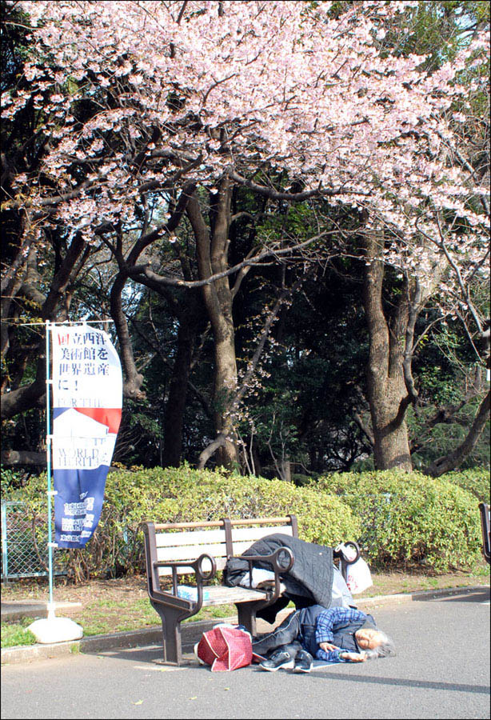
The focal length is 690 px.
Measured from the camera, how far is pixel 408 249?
12742 millimetres

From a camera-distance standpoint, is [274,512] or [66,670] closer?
[66,670]

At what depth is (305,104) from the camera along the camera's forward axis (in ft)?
36.2

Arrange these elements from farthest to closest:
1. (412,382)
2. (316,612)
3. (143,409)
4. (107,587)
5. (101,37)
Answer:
(143,409) → (412,382) → (101,37) → (107,587) → (316,612)

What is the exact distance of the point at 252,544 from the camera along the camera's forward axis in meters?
6.17

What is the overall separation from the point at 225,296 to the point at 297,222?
226 centimetres

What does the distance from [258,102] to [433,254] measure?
4.60 m

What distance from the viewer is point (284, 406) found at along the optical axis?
54.4 feet

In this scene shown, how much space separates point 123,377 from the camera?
12.3m

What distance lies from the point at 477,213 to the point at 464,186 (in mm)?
1986

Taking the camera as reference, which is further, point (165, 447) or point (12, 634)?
point (165, 447)

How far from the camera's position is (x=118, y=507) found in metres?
8.49

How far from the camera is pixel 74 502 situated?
20.7 feet

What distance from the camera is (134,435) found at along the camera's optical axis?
20641 mm

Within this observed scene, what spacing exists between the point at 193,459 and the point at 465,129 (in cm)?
1218

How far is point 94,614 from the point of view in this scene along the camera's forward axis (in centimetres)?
716

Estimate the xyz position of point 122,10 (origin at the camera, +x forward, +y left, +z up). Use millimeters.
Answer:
(10156, 1807, 5137)

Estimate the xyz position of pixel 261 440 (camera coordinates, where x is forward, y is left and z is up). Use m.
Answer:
(16.45, -0.39, -1.92)

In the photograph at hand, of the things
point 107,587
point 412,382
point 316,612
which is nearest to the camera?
point 316,612

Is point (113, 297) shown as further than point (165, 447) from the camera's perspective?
No

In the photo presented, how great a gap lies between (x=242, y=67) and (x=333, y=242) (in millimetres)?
5186

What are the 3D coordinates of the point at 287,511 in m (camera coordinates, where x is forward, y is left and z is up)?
(8.92, -0.54, -1.96)

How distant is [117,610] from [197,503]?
5.56ft
